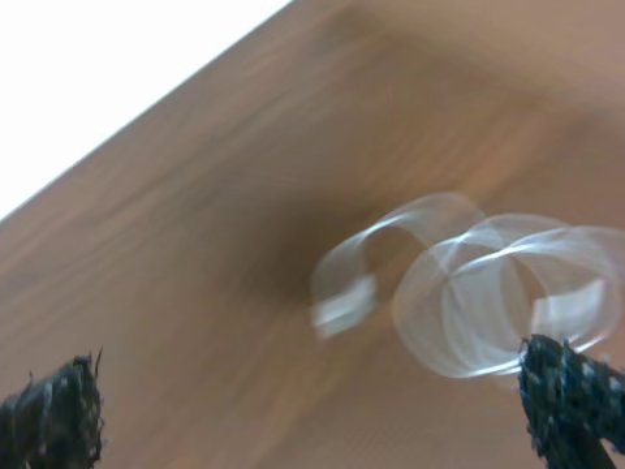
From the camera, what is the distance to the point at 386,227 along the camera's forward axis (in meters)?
0.328

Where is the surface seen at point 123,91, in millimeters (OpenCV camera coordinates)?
(-191, -144, 418)

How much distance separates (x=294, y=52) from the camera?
1.428 ft

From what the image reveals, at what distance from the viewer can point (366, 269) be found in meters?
0.316

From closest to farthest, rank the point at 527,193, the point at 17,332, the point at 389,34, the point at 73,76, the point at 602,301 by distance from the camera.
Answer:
the point at 602,301 → the point at 527,193 → the point at 17,332 → the point at 73,76 → the point at 389,34

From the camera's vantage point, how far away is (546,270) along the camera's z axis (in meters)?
0.292

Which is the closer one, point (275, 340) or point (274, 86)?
point (275, 340)

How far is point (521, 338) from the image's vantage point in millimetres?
275

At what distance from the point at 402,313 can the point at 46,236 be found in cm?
33.6

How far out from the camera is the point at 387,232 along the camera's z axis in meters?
0.327

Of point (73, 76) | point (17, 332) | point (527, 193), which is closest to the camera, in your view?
point (527, 193)

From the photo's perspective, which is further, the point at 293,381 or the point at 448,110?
the point at 448,110

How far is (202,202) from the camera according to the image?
374 mm

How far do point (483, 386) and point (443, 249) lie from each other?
0.096 metres

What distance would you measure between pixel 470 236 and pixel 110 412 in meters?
0.295

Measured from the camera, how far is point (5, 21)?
0.322 metres

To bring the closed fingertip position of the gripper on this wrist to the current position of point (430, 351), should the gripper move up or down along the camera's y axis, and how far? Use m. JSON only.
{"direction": "down", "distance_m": 0.043}

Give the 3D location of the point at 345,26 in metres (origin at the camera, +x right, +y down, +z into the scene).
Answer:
(0.034, -0.215, 0.437)

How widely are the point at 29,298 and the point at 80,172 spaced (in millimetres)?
134

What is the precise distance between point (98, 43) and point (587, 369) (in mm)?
435

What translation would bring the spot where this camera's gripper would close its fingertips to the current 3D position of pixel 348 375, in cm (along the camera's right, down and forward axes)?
(2.8, 6.1, 19.2)

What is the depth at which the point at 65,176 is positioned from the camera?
424 millimetres

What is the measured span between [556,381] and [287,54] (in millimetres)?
424

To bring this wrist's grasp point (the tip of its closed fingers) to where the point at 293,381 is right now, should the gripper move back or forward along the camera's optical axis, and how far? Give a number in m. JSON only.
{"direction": "forward", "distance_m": 0.197}

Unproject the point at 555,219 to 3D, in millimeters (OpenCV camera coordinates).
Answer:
(174, -11, 307)

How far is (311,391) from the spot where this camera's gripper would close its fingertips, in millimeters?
204
